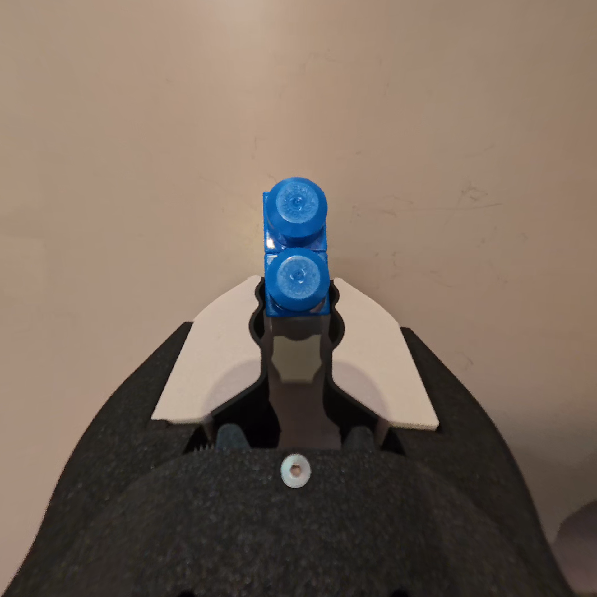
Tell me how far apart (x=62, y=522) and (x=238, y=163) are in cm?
17.5

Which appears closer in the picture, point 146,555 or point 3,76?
point 146,555

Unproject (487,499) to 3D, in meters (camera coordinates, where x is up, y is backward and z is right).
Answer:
(-0.040, -0.049, 0.037)

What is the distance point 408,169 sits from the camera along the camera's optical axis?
171mm

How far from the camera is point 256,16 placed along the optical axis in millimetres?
172

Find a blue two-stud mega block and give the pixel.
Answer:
[295, 245]

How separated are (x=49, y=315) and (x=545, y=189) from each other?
33.3cm

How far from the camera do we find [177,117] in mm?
163

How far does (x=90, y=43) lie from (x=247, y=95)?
105 millimetres

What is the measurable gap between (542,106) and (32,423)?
39.1 centimetres

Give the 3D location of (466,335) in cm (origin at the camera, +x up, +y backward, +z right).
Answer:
(-2.5, -16.4, 11.0)

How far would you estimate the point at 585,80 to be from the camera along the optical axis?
18.5 cm

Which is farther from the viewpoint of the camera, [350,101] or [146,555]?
[350,101]

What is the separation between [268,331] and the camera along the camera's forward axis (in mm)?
156

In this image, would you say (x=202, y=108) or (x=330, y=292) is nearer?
(x=330, y=292)

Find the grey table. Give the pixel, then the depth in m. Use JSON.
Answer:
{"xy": [290, 97], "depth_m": 0.169}

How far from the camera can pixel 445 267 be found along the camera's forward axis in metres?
0.167

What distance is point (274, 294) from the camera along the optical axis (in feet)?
0.336

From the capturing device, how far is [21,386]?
14.5cm
